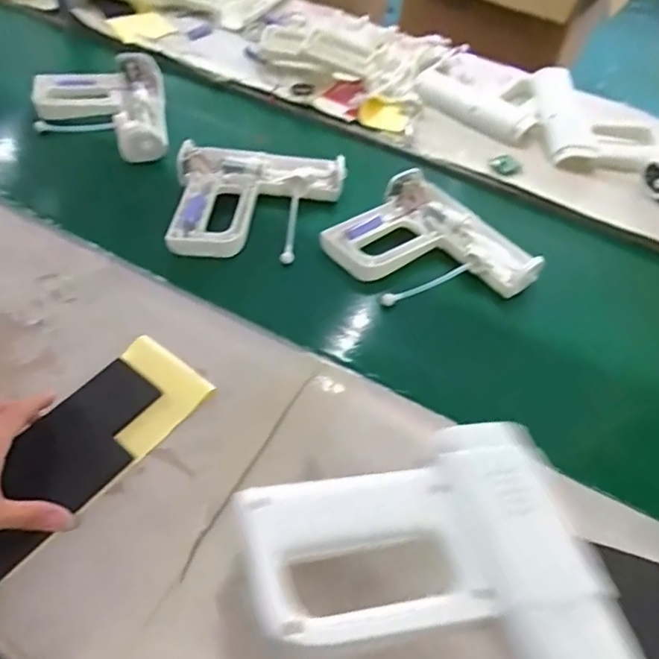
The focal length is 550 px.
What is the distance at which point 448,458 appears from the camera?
330mm

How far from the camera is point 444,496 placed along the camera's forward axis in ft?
1.046

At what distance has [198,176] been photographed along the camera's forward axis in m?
0.724

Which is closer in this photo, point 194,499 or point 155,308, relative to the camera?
point 194,499

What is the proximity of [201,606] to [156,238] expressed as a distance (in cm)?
81.5

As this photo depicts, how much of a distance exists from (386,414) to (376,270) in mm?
195

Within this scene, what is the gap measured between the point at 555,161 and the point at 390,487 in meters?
0.695

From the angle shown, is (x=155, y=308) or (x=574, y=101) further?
(x=574, y=101)

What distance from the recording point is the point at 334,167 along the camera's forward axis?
745 millimetres

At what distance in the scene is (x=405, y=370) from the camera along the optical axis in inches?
27.22

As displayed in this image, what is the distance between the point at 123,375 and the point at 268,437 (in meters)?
0.154

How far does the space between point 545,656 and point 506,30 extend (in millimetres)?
1622

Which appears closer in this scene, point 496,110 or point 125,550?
point 125,550

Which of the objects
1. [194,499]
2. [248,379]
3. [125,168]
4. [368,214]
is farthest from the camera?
[125,168]

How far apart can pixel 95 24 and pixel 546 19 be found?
3.421 ft

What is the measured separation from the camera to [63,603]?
0.419 metres

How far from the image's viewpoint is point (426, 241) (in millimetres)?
676

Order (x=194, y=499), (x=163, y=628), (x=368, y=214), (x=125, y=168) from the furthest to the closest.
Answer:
(x=125, y=168)
(x=368, y=214)
(x=194, y=499)
(x=163, y=628)

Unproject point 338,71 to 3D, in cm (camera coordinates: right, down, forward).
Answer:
(1.4, -43.1, 92.8)

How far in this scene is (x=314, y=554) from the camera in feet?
1.043

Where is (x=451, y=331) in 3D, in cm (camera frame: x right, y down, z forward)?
(14.9, 0.2, 67.9)

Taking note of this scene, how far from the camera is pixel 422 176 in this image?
29.10 inches

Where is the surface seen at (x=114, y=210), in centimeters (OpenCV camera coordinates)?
(-39.2, -21.7, 101.1)
